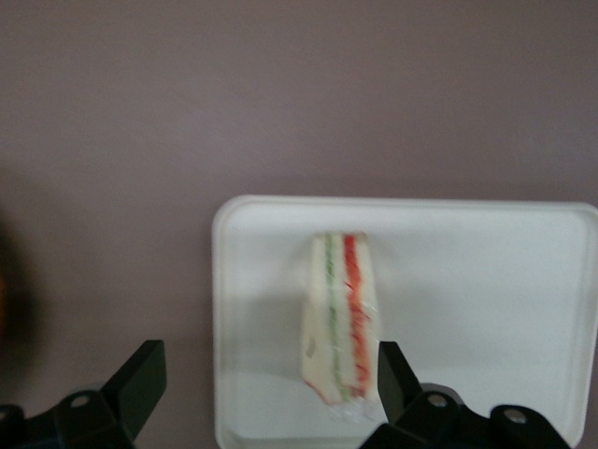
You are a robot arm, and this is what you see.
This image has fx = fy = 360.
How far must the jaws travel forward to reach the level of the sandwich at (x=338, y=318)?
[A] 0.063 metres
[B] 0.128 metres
B
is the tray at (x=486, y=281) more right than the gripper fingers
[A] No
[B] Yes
B
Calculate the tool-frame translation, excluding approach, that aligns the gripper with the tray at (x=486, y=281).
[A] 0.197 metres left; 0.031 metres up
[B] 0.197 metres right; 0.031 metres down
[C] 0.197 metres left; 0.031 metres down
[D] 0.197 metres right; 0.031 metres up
B
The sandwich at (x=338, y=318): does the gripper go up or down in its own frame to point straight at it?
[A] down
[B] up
A
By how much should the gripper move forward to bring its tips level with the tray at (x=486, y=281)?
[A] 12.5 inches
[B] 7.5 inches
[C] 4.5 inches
B
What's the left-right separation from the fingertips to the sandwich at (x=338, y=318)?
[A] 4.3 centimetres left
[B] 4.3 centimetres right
B
